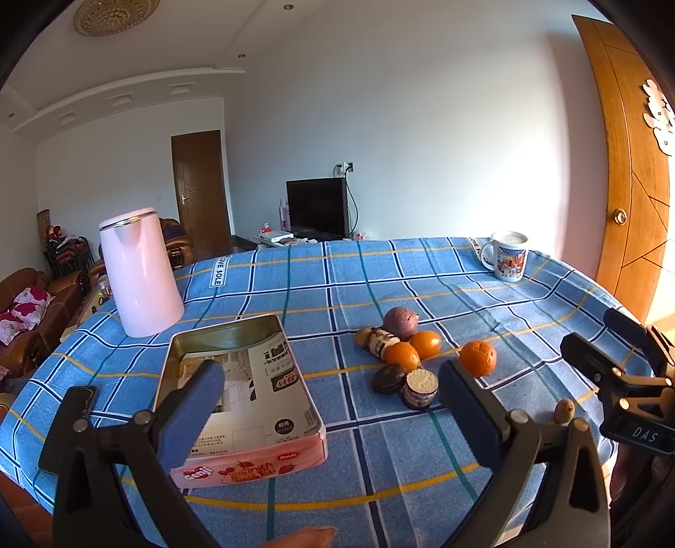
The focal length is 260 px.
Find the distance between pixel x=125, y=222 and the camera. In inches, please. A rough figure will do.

~12in

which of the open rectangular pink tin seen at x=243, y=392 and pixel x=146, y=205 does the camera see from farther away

pixel x=146, y=205

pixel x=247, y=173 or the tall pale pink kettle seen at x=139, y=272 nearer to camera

the tall pale pink kettle seen at x=139, y=272

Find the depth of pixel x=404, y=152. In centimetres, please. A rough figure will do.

~138cm

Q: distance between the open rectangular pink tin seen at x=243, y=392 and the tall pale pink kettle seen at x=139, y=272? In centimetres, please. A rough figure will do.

~27cm

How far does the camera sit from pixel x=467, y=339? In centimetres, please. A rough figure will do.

~32cm

